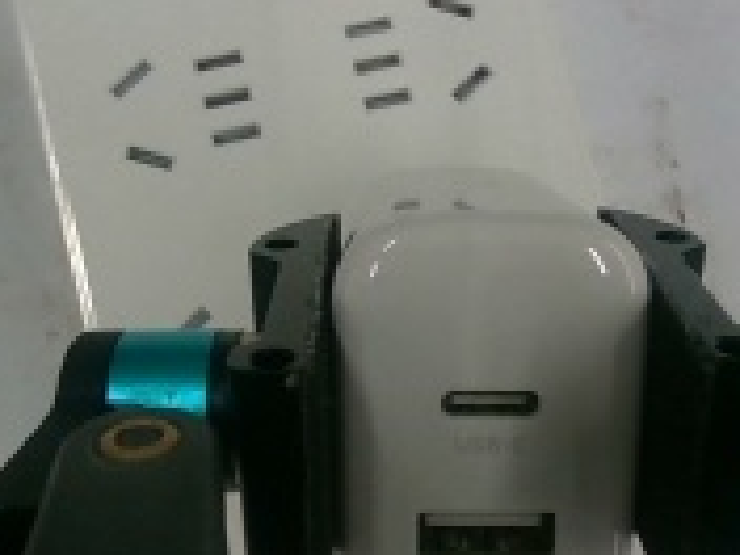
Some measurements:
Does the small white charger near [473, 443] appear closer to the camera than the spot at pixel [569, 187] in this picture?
yes
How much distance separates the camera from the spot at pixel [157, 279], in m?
Approximately 0.15 m.
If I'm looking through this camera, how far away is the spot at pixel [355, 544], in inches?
About 4 in.
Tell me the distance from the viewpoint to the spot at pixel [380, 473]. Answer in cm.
Estimated at 9 cm.
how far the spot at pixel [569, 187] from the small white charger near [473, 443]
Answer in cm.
Roughly 7 cm.
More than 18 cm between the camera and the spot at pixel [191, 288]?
no
